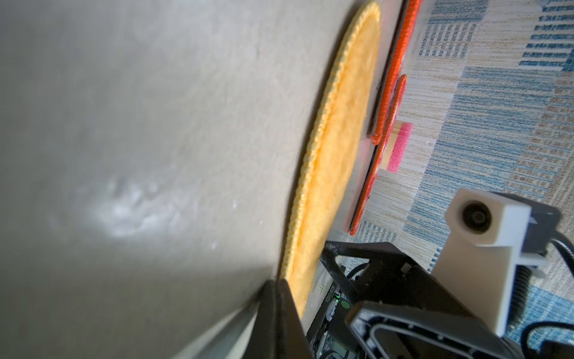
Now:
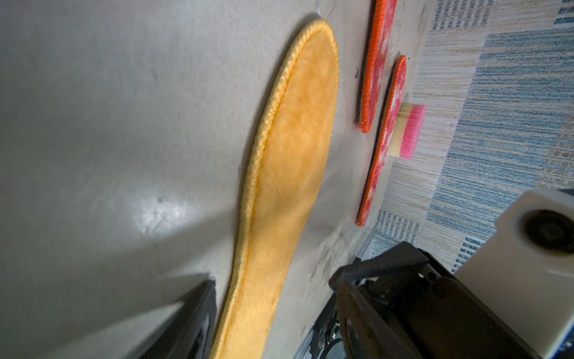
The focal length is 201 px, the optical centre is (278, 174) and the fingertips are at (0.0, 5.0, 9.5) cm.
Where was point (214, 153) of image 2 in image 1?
[281, 151]
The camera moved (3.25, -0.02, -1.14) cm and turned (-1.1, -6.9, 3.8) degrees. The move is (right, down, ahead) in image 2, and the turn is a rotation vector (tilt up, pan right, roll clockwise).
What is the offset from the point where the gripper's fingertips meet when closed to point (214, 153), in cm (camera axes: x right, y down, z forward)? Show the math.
Match in image 1: (281, 151)
Lens distortion: small
Without the rotation = (281, 151) rotated by (1.1, 6.9, -3.8) degrees = (304, 146)
Shift in x = 304 - 214 = 90 px
Pixels from centre = 304 - 278 = 26 px
Depth = (focal length × move right - pixels from centre × move ahead) / shift = (201 × 3.25 - 26 × (-1.14)) / 90 = (653.25 - (-29.64)) / 90 = 682.89 / 90 = 7.6 cm
Right of the camera = (x - centre x) × depth / focal length = (214 - 278) × 7.6 / 201 = -2.4 cm
Down from the camera = (y - centre y) × depth / focal length = (153 - 174) × 7.6 / 201 = -0.8 cm
Offset = (right, down, depth) - fingertips = (-2.4, -0.8, 7.6) - (0.0, 5.0, 9.5) = (-2.4, -5.8, -1.9) cm
Between the fingers? no
